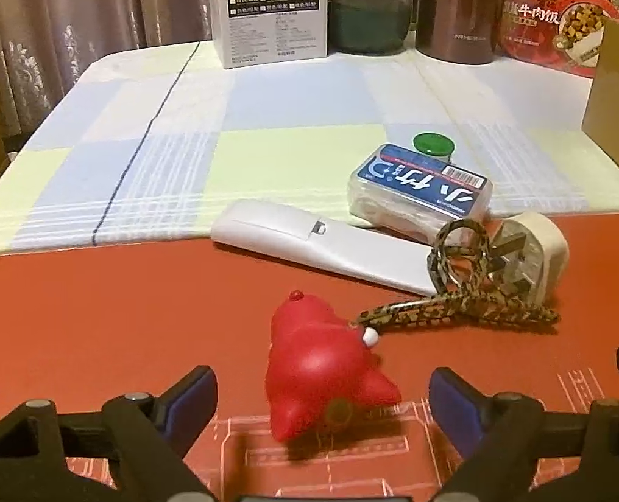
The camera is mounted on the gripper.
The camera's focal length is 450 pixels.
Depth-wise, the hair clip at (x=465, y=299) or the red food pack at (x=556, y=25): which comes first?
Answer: hair clip
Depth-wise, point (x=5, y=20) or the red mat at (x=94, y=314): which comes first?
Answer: red mat at (x=94, y=314)
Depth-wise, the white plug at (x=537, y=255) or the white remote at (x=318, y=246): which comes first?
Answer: white plug
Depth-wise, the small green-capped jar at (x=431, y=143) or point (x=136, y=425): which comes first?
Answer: point (x=136, y=425)
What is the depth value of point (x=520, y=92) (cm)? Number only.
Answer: 47.4
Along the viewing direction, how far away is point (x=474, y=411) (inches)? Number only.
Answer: 4.1
